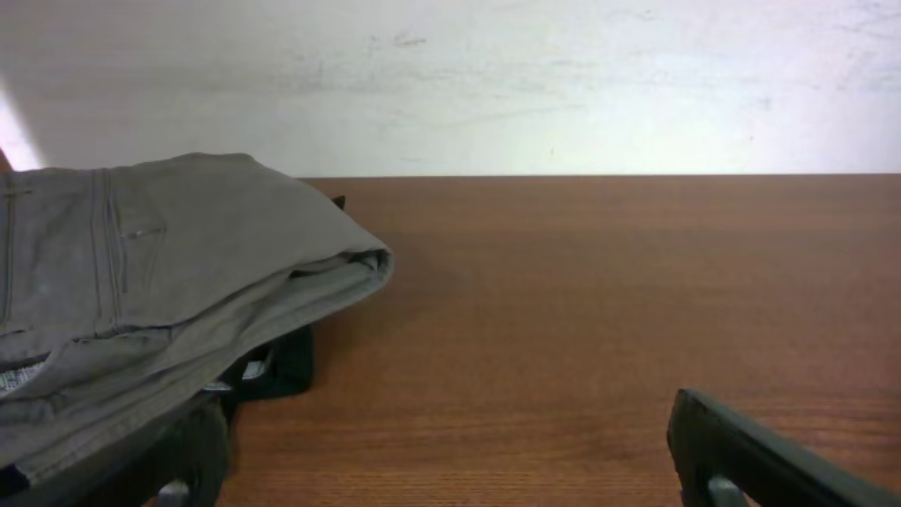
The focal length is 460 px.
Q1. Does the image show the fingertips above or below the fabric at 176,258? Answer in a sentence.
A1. The fingertips appear below the fabric at 176,258 in the image.

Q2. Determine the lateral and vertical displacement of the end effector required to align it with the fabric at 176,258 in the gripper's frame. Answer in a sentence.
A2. In the gripper's own frame, pointing the fingers straight at the fabric at 176,258 calls for a shift of 18.5 centimeters to the left and 6.5 centimeters down.

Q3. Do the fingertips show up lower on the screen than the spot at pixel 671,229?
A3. Yes.

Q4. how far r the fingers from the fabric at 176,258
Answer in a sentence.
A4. The gap between the jaw tips and the fabric at 176,258 is about 28.2 centimeters.

